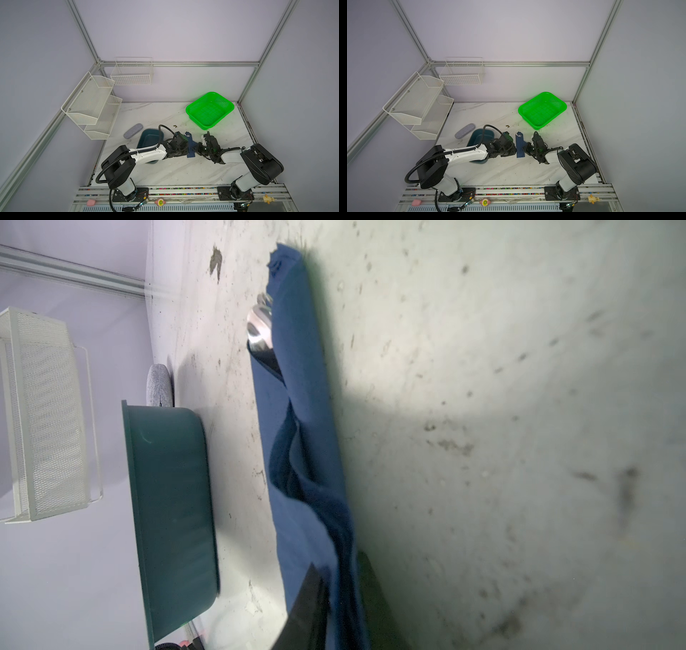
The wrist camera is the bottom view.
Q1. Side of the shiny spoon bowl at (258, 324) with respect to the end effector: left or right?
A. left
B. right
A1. A

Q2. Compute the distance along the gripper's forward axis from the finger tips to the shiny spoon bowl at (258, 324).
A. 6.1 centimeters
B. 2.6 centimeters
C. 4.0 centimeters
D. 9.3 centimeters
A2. A

